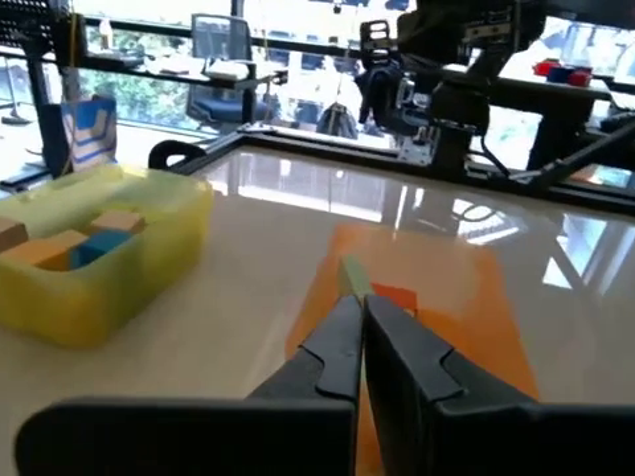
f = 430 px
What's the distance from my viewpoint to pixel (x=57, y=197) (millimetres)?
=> 378 millimetres
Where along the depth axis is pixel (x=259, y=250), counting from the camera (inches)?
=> 17.3 inches
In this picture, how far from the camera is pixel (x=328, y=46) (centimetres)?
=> 296.0 centimetres
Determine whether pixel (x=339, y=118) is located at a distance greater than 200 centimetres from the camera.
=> yes
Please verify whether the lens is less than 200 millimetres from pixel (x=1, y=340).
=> no
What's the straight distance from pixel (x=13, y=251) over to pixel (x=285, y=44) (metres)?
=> 3.036 metres
